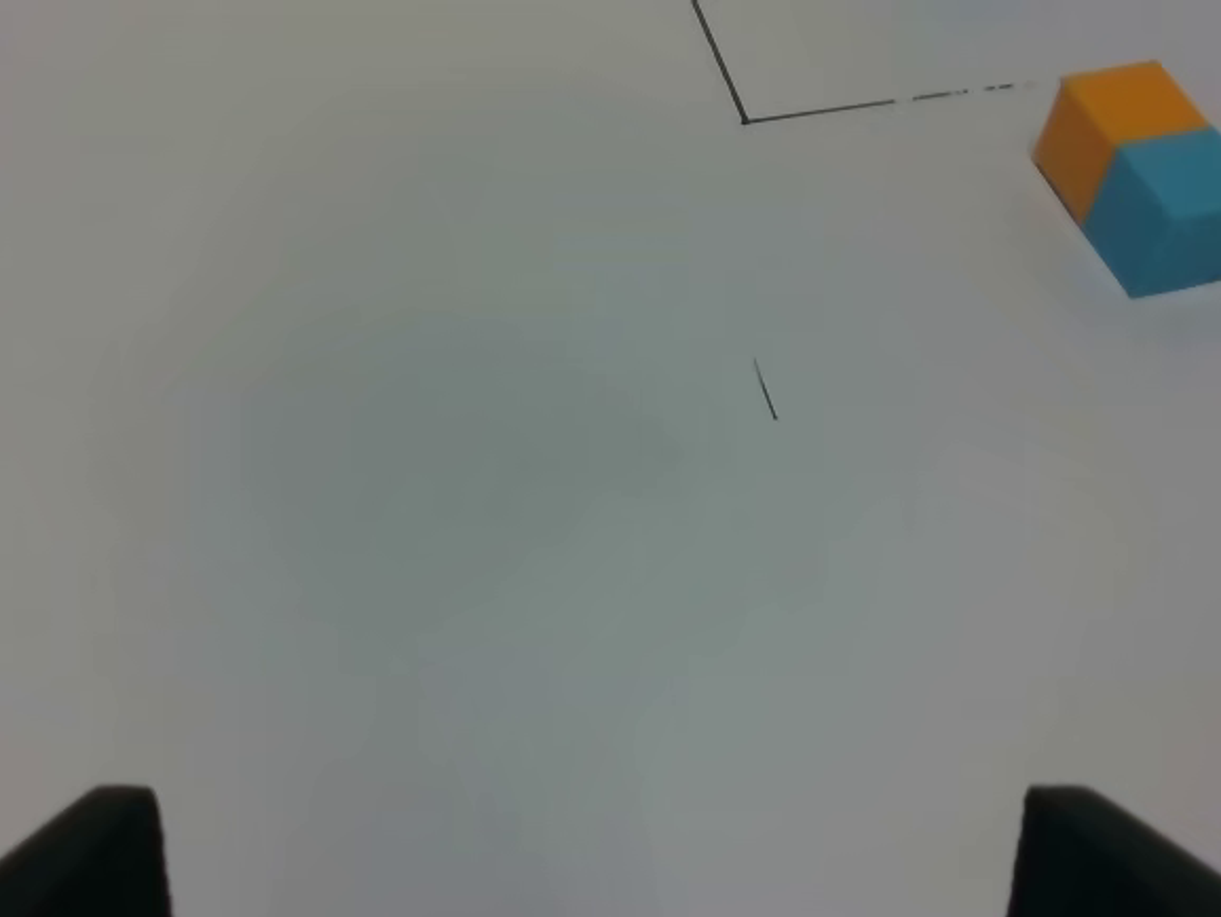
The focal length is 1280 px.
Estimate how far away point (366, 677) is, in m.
0.363
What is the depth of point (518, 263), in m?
0.466
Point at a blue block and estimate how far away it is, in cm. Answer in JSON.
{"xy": [1156, 222], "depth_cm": 43.5}
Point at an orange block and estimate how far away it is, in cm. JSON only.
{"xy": [1114, 106], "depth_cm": 45.5}
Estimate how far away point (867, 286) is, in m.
0.457
